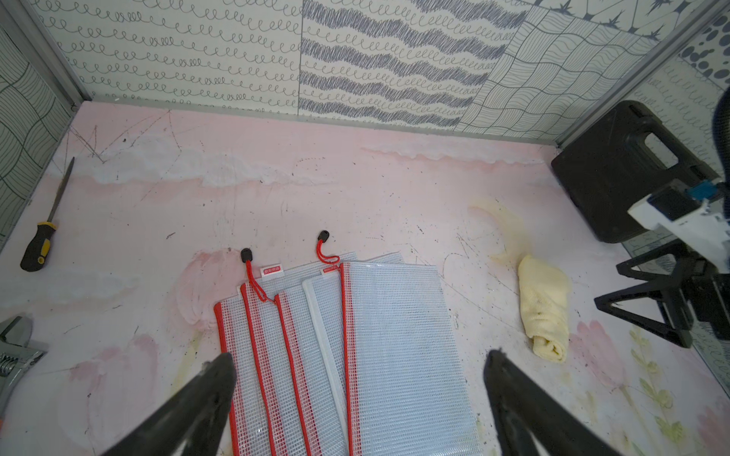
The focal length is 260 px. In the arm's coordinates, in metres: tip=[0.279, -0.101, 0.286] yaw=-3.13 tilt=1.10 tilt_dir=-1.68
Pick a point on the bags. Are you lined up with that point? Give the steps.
Bags: at (398, 347)
Where the gripper would land, going straight down: (309, 401)
Error right in the picture ≈ 0.119 m
Error up in the picture ≈ 0.061 m
Picture right, in the arm's axes = (cos(yaw), sin(yaw)) = (cos(-3.13), sin(-3.13)) = (-1.000, -0.012)
Picture up, in the arm's axes = (-sin(yaw), cos(yaw)) = (0.012, -1.000)
Move = error right × picture right + error up × picture up = 0.119 × (-1.000, -0.012) + 0.061 × (0.012, -1.000) = (-0.118, -0.062) m
Target = tip + move = (0.279, -0.101) + (-0.118, -0.062) = (0.161, -0.163) m
Length of the move = √((-0.118)² + (-0.062)²) = 0.133 m
Lined up (within 0.02 m)? 0.133 ≥ 0.02, so no
